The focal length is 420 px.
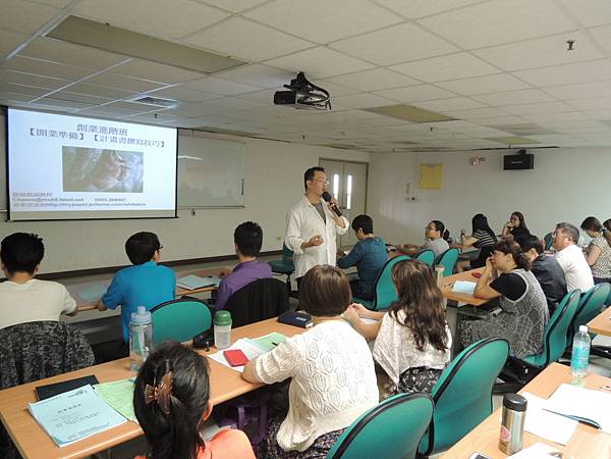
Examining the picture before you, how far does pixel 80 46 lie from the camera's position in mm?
3020

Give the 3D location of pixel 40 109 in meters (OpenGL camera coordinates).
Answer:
(-3.67, 1.65, -5.77)

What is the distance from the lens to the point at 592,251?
17.4 feet

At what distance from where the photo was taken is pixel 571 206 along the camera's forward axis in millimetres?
8172

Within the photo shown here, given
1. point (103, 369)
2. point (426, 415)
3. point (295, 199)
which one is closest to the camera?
point (426, 415)

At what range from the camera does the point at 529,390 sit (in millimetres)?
1796

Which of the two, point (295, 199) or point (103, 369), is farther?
point (295, 199)

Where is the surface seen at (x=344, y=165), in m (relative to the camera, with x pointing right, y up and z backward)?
(1.00, 1.63, -10.66)

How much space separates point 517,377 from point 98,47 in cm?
401

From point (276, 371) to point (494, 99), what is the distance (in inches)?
148

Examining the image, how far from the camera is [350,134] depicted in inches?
288

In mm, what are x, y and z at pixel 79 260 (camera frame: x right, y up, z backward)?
(-3603, -496, -6664)

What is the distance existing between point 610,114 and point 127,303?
5302 mm

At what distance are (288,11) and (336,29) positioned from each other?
0.36 metres

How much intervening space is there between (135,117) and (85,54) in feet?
10.7

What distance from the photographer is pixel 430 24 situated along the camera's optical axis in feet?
7.86

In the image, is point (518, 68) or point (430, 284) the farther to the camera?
point (518, 68)

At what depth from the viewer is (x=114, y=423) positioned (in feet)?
4.61

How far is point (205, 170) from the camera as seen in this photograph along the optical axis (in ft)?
26.1

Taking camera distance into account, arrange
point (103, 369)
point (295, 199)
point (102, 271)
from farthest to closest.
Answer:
1. point (295, 199)
2. point (102, 271)
3. point (103, 369)

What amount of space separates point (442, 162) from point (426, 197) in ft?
2.99

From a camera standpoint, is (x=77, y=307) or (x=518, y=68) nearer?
(x=77, y=307)

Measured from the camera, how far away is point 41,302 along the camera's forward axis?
213cm
